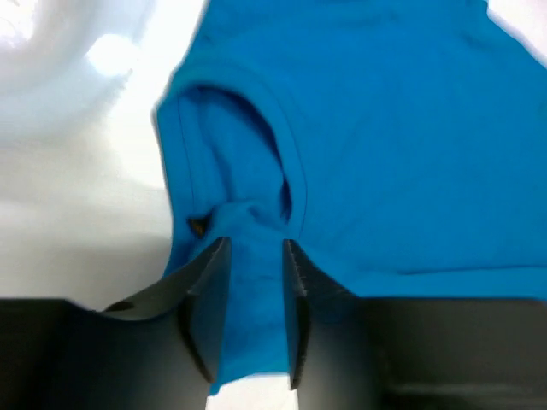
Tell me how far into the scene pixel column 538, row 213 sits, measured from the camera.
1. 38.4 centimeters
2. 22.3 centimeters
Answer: 1. 38.4 centimeters
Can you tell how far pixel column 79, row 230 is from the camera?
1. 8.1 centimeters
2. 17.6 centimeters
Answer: 2. 17.6 centimeters
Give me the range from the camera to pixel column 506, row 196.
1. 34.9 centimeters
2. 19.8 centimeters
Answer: 1. 34.9 centimeters
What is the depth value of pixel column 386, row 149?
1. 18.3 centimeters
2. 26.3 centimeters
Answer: 2. 26.3 centimeters
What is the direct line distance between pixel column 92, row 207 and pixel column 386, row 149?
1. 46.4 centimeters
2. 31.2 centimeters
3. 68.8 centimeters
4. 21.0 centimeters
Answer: 4. 21.0 centimeters
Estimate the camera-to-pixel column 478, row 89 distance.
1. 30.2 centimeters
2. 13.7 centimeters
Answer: 1. 30.2 centimeters
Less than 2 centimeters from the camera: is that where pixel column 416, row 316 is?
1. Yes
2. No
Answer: 2. No
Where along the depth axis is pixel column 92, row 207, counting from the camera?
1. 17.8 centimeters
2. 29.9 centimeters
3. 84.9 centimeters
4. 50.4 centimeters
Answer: 1. 17.8 centimeters
